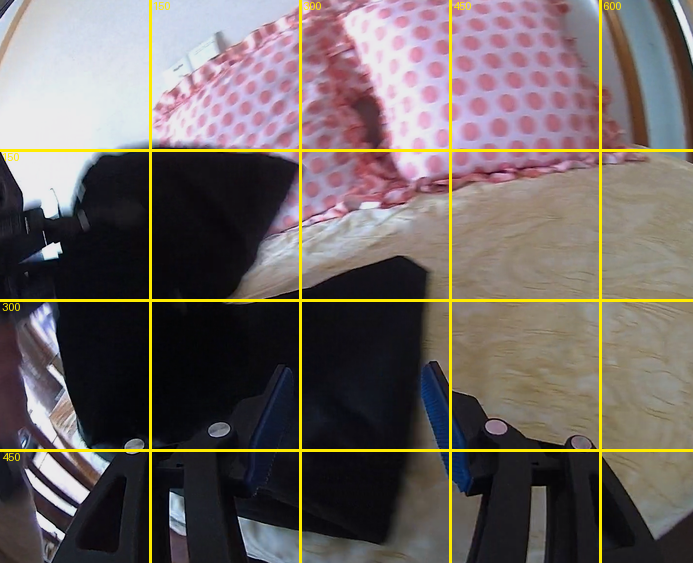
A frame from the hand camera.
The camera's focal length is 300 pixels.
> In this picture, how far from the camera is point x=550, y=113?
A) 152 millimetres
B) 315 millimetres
B
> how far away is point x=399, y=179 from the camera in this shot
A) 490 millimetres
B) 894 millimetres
A
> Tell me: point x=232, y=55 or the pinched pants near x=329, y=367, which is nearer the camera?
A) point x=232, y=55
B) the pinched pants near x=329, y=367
B
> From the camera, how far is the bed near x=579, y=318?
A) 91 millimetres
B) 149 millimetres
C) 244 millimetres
B
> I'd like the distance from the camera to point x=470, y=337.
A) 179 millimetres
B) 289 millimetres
A
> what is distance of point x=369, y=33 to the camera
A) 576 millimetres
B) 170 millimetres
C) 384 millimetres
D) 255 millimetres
C
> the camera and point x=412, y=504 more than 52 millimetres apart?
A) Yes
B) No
A
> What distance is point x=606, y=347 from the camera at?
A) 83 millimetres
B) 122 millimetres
B
